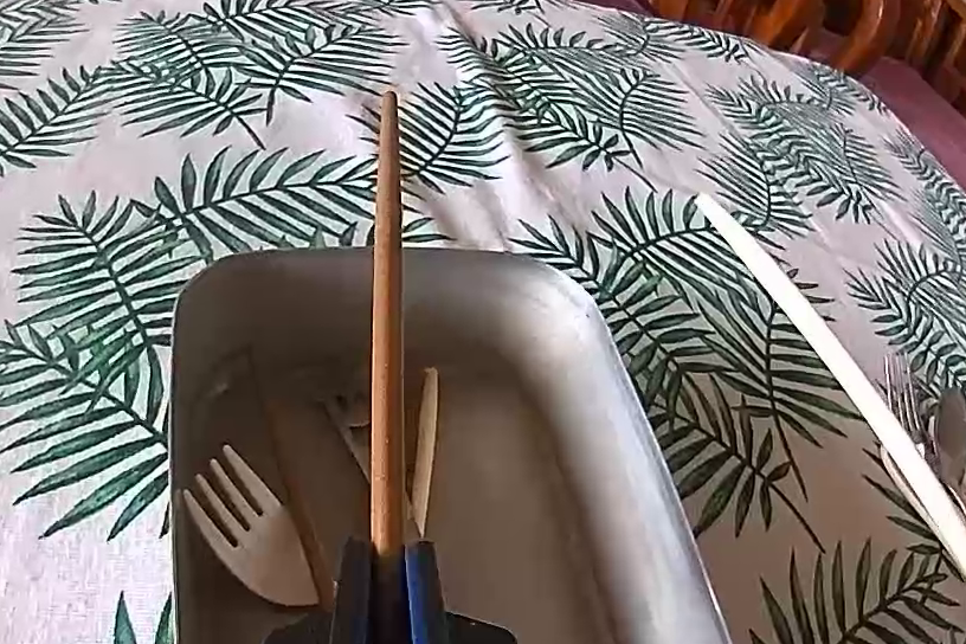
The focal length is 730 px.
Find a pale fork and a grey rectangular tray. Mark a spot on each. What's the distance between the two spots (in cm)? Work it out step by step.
Pale fork: at (248, 526), depth: about 18.8 cm
Grey rectangular tray: at (545, 311), depth: about 22.1 cm
Offset across the image: about 10.4 cm
Depth offset = 22.1 - 18.8 = 3.3 cm
Distance = sqrt(offset across the image^2 + depth offset^2) = sqrt(10.4^2 + 3.3^2) = 10.9 cm
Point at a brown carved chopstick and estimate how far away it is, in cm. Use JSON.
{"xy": [386, 290], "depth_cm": 15.6}
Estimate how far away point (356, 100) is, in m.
0.362
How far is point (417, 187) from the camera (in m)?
0.323
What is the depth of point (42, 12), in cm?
40.3
